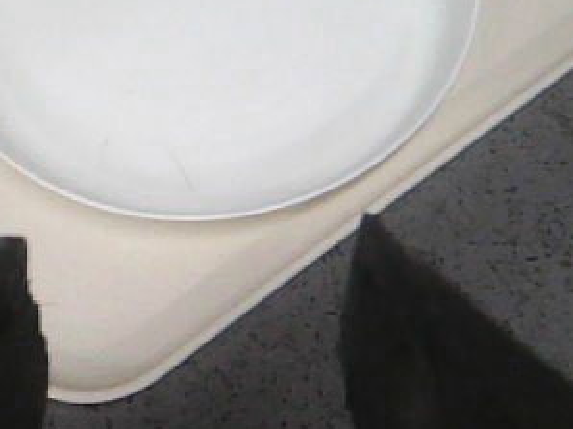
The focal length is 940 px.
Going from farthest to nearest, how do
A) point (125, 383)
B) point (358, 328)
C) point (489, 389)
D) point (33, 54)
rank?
1. point (33, 54)
2. point (125, 383)
3. point (358, 328)
4. point (489, 389)

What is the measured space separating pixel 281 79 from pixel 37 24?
88 millimetres

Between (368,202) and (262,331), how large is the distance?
0.168 feet

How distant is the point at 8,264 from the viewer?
10.6cm

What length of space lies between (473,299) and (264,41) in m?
0.106

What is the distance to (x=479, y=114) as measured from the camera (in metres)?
0.306

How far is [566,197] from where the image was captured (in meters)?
0.296

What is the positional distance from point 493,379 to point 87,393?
19.8 centimetres

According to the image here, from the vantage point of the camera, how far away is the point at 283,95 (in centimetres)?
30.7

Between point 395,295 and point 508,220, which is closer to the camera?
point 395,295

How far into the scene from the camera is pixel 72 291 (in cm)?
28.3

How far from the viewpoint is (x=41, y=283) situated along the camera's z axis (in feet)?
0.930

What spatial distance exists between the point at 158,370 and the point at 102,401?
0.056 ft

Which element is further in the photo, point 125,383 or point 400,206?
point 400,206

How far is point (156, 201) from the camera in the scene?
0.291 m

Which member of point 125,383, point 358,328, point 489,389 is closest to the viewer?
point 489,389

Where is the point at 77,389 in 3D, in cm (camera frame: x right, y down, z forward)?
(-5.9, 4.9, 27.1)

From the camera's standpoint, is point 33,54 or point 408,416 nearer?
point 408,416

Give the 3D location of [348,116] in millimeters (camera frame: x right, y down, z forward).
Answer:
(20, -31, 304)

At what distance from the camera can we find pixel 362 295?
0.385 ft

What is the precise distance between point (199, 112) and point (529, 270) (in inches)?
4.37

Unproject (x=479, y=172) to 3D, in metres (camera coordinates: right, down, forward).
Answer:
(0.059, -0.013, 0.299)

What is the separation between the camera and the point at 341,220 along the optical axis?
29.2 cm
